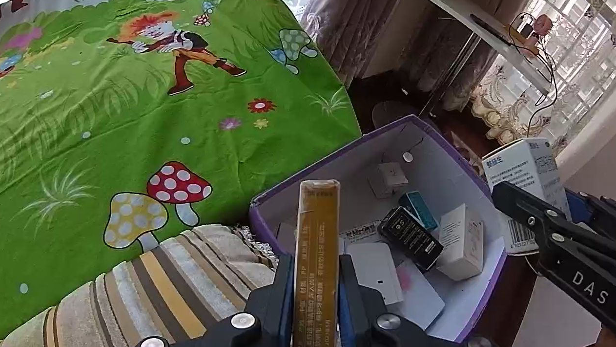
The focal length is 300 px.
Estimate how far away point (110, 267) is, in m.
0.20
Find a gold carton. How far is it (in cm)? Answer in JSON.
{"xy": [315, 276], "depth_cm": 9.9}
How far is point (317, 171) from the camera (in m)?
0.34
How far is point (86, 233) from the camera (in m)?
0.21
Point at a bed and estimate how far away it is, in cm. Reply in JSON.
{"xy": [73, 119], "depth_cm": 26.7}
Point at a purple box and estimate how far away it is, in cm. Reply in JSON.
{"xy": [264, 205], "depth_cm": 29.4}
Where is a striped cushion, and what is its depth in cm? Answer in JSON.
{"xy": [132, 315], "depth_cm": 13.8}
